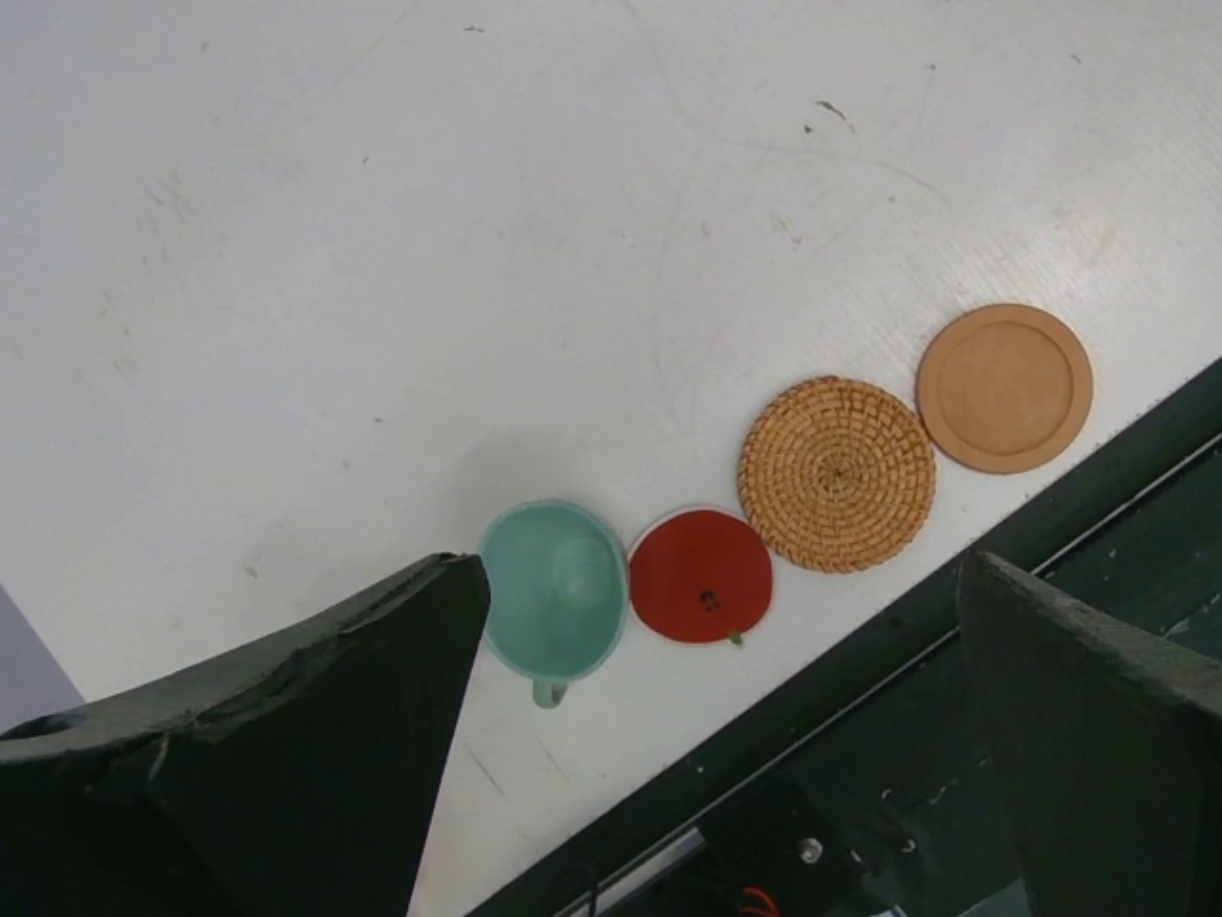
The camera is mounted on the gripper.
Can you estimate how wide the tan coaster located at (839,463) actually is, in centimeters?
About 10.6cm.
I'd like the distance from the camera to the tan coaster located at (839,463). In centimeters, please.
About 45.6cm.
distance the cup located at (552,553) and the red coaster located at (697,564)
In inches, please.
About 3.3in.
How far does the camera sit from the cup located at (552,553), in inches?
About 18.9in.
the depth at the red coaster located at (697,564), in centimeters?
About 47.7cm.
